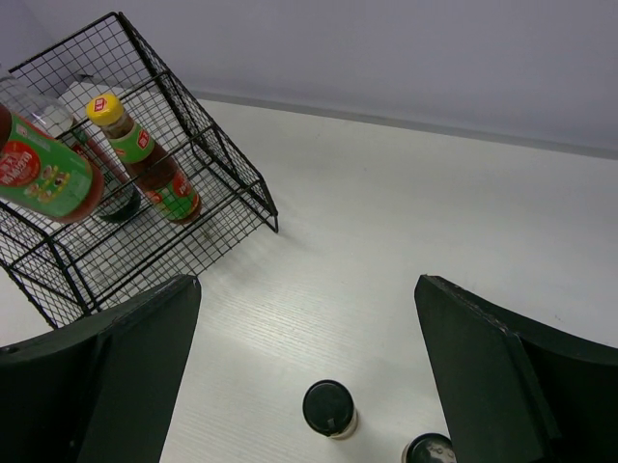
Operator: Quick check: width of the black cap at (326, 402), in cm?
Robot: Maybe 3.9 centimetres.
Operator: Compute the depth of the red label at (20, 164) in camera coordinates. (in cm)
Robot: That's 28.3 centimetres.
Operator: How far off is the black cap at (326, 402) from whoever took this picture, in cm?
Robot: Its depth is about 29.9 centimetres.
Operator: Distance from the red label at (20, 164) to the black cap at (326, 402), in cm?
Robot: 29.7 centimetres
